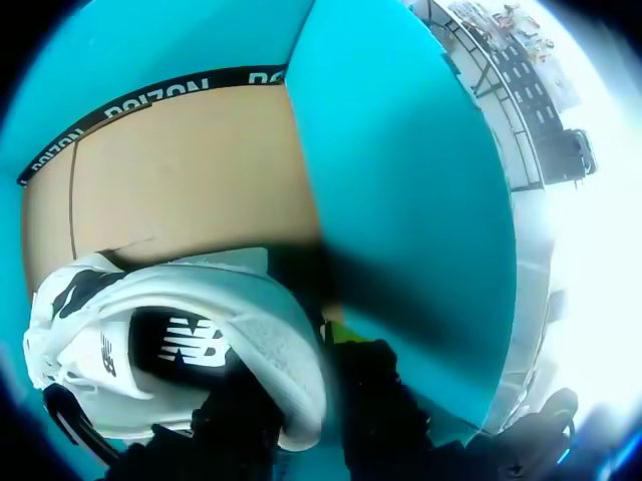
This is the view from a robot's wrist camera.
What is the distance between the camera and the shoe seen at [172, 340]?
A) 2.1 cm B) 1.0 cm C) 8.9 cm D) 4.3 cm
C
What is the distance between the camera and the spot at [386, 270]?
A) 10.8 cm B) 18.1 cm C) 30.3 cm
A
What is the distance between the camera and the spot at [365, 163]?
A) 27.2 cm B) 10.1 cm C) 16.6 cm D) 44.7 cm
B
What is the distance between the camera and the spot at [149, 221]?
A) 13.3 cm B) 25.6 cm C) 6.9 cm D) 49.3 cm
A
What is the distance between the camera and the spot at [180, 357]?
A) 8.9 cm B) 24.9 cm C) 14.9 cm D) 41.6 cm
A
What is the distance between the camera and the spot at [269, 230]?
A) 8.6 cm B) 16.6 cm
B
